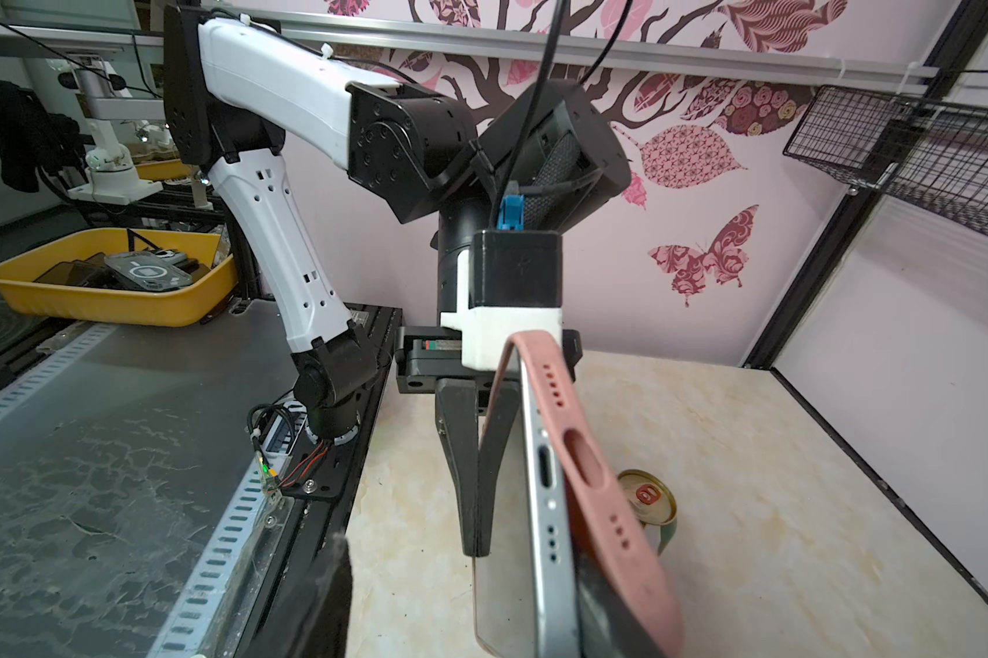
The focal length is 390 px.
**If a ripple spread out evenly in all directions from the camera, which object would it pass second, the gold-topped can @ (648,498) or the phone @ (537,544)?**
the gold-topped can

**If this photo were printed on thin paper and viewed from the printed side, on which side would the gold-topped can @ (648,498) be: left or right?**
right

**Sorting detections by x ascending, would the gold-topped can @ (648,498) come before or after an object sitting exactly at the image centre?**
after

